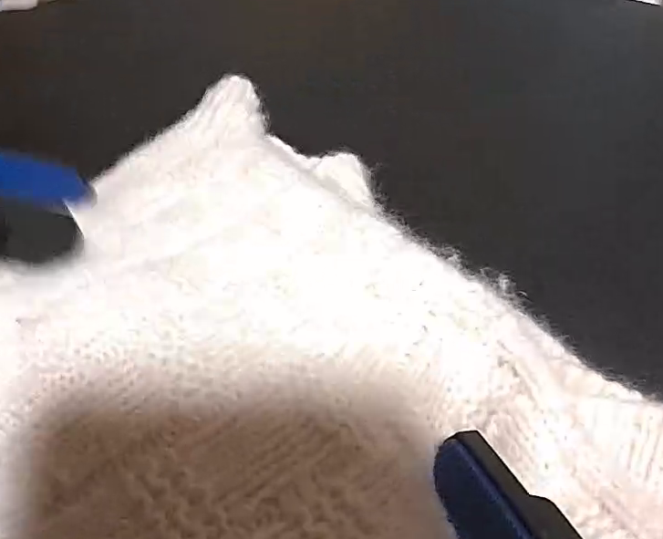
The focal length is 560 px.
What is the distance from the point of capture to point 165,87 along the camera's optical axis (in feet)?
0.939

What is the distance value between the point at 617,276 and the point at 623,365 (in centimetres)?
3.5

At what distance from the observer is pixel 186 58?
12.02 inches

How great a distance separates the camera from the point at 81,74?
1.038 ft

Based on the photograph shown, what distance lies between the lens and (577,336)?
0.165 meters

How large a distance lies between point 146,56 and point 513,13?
0.750 ft

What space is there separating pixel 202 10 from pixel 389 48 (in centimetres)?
14.8

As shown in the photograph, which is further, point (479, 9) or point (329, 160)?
point (479, 9)

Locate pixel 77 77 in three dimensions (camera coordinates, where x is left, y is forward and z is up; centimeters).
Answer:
(15.6, 31.5, 12.5)

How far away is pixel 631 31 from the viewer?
0.931 feet

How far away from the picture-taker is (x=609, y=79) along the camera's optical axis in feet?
0.826

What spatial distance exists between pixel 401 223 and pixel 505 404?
94 mm

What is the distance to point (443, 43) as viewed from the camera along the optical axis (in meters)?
0.283

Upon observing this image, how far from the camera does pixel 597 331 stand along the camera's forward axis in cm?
16.6

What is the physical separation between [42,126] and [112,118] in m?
0.049

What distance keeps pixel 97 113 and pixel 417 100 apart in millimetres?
170

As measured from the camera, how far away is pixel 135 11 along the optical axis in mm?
370

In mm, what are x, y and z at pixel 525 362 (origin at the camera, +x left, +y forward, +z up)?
(-47, 128, -21)

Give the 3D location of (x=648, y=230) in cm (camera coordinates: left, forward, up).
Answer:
(-12.3, 18.9, 1.5)

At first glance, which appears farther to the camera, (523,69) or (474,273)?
(523,69)
